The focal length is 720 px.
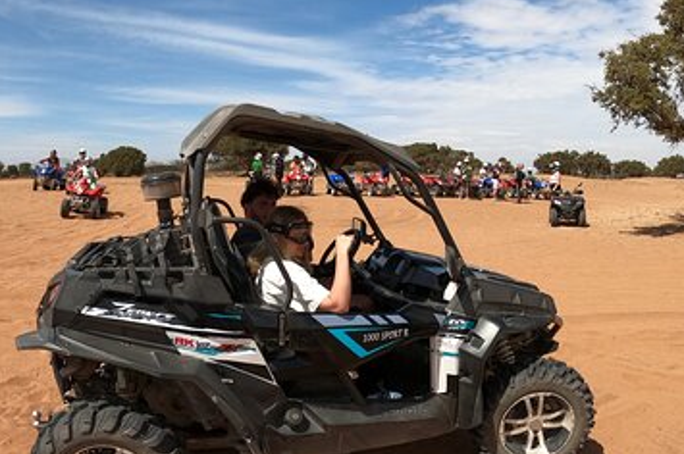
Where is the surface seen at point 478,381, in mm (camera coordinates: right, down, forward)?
(813, 916, 4238)

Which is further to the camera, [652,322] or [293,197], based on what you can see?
[293,197]

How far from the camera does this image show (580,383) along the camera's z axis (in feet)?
14.7

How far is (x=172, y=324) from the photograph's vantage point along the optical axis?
372cm

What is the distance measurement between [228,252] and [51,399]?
2598 mm

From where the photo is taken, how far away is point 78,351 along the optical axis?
366cm

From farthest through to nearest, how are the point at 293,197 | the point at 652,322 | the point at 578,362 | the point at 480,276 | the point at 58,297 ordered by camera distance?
the point at 293,197
the point at 652,322
the point at 578,362
the point at 480,276
the point at 58,297

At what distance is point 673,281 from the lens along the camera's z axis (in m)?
11.0

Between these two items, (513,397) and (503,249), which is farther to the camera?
(503,249)

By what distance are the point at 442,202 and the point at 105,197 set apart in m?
14.3

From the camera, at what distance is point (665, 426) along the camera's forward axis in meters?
5.27

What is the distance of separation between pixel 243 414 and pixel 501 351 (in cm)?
170

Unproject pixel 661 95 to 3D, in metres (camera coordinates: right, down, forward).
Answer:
(7.86, -3.24, 17.22)

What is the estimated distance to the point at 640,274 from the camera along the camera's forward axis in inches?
464

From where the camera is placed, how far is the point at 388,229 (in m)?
20.3

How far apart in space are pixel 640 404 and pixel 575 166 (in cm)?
5886

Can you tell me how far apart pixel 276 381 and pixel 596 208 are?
26993 mm

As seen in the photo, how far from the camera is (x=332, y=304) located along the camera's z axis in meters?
3.95

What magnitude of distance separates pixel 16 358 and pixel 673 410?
18.9 ft

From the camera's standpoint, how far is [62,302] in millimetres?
3722

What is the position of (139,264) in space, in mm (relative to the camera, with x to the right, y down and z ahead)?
(-1074, 200, 3912)

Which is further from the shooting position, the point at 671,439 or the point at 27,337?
the point at 671,439

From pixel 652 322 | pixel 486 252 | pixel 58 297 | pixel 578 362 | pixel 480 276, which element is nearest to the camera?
pixel 58 297
